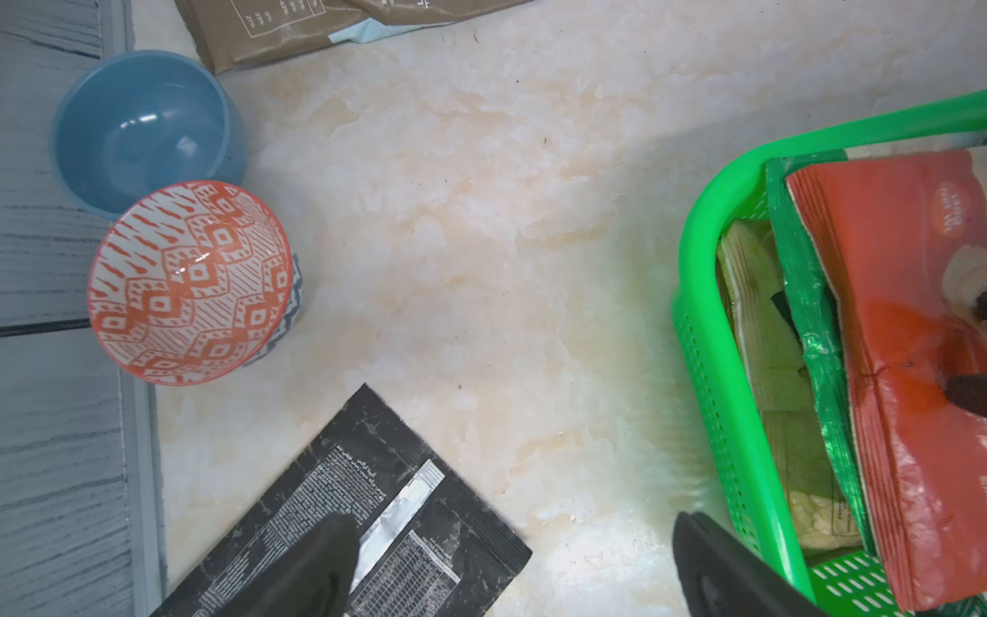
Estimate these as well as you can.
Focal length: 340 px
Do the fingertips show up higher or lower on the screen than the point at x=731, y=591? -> In the frame, the fingertips appear higher than the point at x=731, y=591.
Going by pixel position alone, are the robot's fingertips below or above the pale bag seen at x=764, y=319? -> In the image, the robot's fingertips are below the pale bag seen at x=764, y=319.
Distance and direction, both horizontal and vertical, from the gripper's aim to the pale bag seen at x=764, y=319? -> You'd go 15.1 cm right and 0.1 cm up.
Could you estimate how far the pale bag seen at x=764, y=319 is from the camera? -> It's roughly 20.0 cm from the lens.
